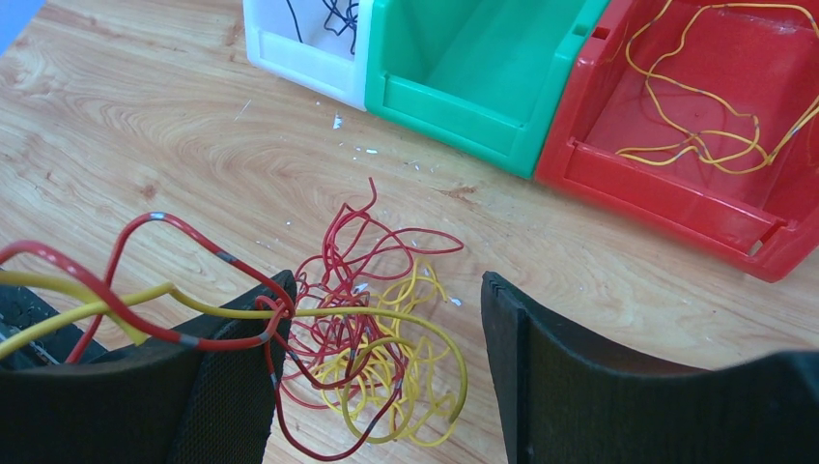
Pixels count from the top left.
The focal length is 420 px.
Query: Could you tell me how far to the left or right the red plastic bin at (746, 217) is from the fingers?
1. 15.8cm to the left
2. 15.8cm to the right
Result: 2
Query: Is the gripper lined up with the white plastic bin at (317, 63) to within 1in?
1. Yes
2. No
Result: 2
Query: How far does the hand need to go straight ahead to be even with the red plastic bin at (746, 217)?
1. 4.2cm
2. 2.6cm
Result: 1
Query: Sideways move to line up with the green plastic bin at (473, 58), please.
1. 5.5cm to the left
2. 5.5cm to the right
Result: 2
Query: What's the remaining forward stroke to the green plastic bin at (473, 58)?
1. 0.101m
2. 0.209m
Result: 2
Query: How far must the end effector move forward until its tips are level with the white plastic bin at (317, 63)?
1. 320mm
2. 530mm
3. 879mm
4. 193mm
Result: 4
